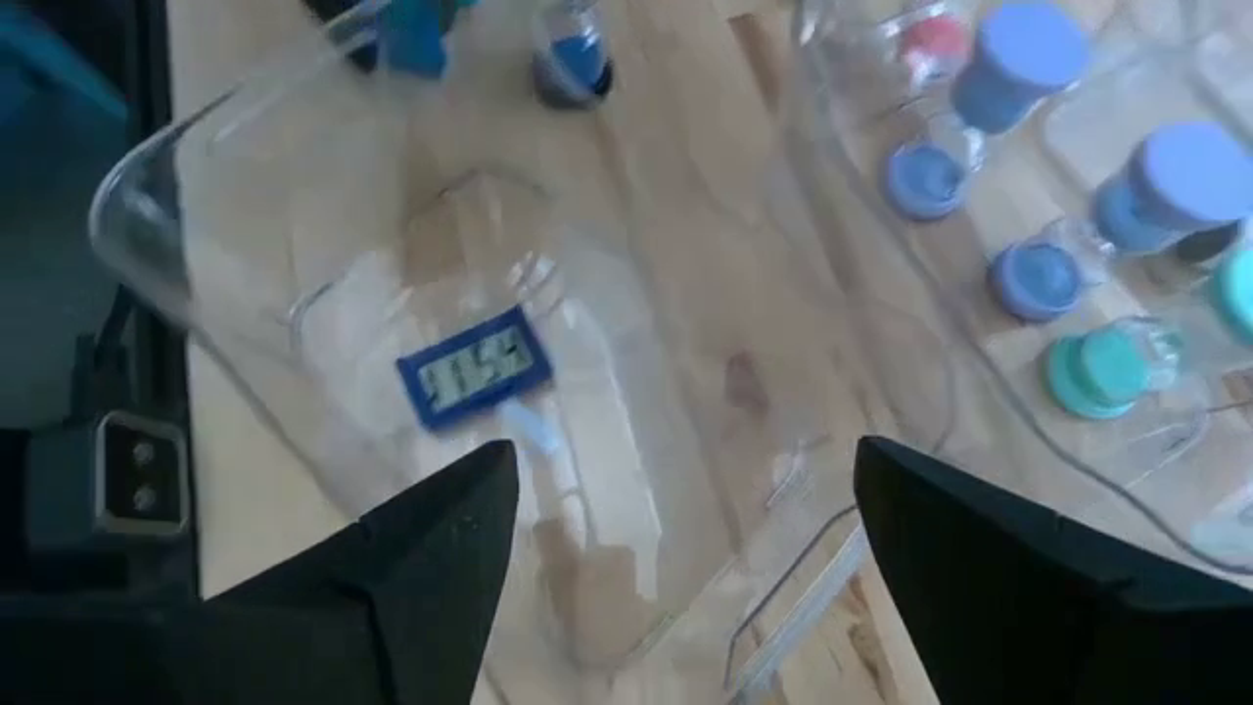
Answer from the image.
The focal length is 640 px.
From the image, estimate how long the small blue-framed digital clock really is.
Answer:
Measured along its longest side, the small blue-framed digital clock is about 0.060 metres.
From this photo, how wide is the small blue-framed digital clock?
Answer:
From the image, the width of the small blue-framed digital clock is estimated at 0.036 metres.
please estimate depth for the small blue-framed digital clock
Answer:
The small blue-framed digital clock sits 0.283 metres from the camera.
